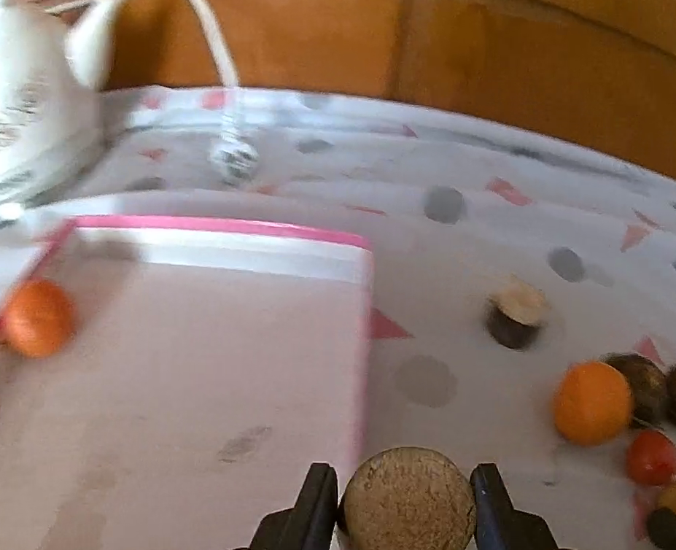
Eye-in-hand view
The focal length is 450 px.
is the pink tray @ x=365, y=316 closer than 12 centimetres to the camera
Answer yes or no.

no

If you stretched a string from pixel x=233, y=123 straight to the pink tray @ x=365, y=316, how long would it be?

roughly 20.1 centimetres

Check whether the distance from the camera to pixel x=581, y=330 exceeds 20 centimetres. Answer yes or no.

yes

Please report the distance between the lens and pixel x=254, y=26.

roughly 38.2 centimetres

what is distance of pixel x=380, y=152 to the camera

roughly 37.6 centimetres

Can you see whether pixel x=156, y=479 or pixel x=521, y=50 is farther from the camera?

pixel x=521, y=50

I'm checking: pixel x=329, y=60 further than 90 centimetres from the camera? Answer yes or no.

no

